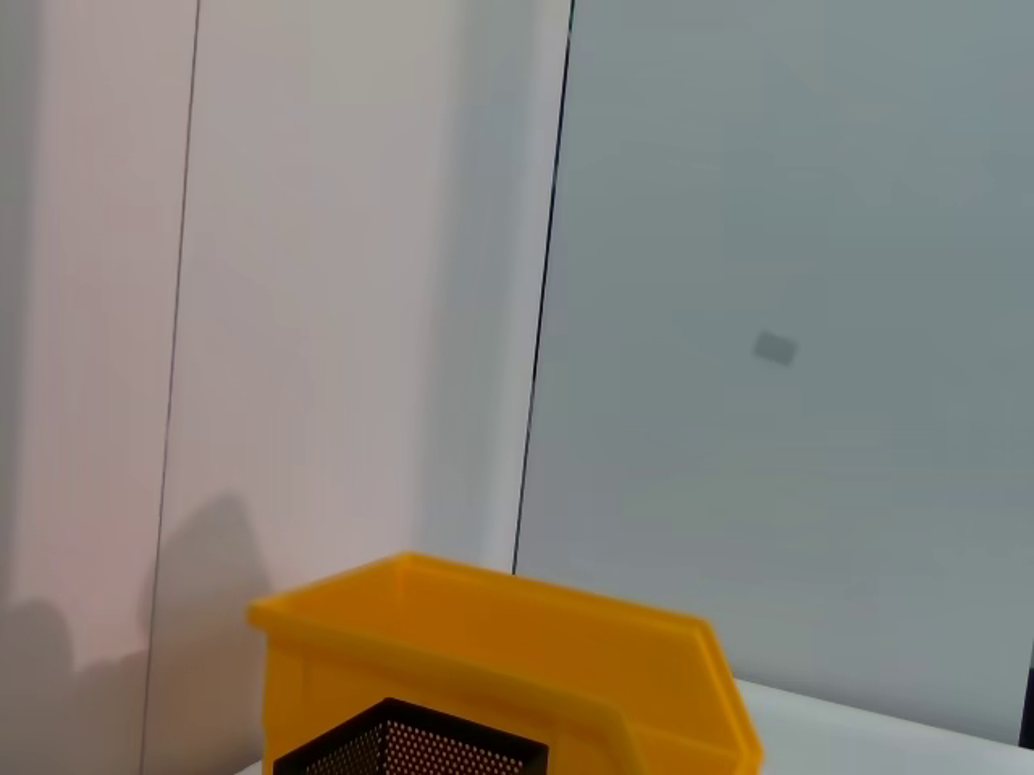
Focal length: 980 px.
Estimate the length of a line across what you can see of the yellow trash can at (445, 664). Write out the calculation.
True size ≈ 22.3 cm
Edge pixels: (265, 664), (727, 664)
Size in pixels = 727 - 265 = 462 px
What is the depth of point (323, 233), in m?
0.578
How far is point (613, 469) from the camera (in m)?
0.812
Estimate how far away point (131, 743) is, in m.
0.497
